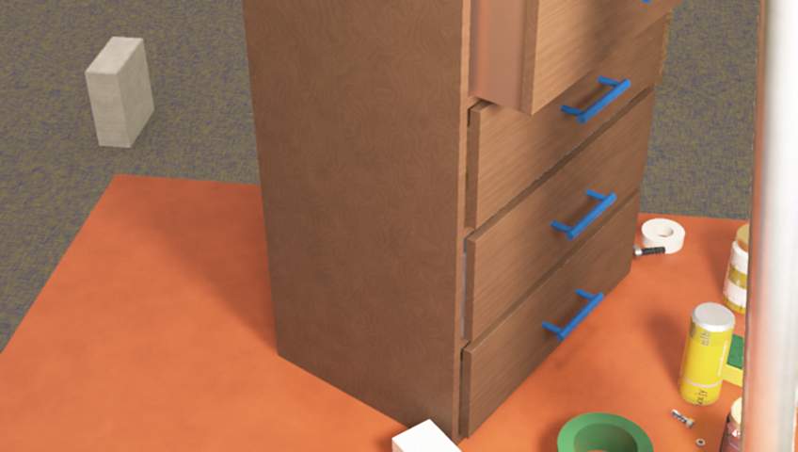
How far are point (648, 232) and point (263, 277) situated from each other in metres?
0.589

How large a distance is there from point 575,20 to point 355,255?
0.400 meters

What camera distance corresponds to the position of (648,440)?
4.346 feet

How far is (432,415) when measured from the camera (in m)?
1.365

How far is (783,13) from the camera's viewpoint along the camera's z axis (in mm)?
836

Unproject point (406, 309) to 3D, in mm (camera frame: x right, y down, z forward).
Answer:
(8, 97, 1297)

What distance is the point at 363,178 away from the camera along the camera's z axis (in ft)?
4.042

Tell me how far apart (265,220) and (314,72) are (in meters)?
0.257

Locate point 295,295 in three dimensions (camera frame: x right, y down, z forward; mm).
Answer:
(-133, 88, 1426)

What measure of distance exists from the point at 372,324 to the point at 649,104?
46.9cm

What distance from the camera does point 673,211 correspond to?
3.230 m

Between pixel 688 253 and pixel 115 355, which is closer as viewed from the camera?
pixel 115 355

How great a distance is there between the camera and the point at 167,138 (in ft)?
11.763

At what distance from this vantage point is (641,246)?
5.620 feet

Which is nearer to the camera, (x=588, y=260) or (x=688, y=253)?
(x=588, y=260)

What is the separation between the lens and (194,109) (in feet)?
12.255

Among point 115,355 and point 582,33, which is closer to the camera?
point 582,33
